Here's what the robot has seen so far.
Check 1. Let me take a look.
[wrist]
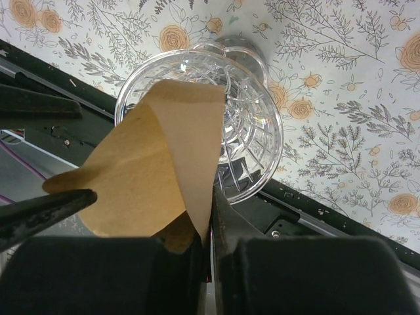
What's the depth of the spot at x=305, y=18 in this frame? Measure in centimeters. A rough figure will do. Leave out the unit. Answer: 29
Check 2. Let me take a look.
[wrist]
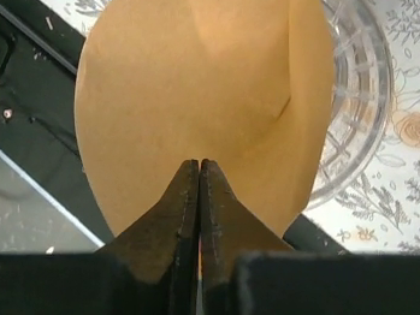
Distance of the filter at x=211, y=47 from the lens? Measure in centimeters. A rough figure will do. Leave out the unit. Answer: 16
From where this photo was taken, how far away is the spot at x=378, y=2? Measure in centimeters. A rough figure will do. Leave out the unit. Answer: 34
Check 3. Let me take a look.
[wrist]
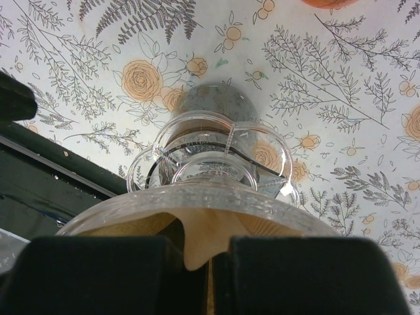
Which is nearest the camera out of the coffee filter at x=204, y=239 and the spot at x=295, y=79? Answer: coffee filter at x=204, y=239
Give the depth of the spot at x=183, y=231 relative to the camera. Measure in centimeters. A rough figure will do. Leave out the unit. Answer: 8
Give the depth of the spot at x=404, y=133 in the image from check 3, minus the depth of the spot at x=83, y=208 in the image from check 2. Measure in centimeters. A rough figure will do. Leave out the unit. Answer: -22
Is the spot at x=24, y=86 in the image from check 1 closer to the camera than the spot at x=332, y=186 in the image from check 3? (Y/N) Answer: N
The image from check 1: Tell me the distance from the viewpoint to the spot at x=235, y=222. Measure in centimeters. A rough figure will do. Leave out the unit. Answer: 9
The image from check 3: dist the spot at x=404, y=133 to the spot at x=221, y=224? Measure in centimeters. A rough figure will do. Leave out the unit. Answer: 27
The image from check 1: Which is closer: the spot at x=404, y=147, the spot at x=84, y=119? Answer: spot at x=404, y=147
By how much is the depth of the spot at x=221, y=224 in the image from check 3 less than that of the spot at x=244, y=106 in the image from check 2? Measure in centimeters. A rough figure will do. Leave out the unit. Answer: 8
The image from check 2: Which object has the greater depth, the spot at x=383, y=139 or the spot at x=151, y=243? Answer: spot at x=383, y=139
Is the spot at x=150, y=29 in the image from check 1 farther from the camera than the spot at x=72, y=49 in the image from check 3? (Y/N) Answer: Y
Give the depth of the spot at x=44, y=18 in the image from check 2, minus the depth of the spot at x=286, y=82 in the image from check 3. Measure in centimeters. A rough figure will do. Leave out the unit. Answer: 20
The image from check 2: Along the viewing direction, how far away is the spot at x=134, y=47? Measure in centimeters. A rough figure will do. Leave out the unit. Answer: 16
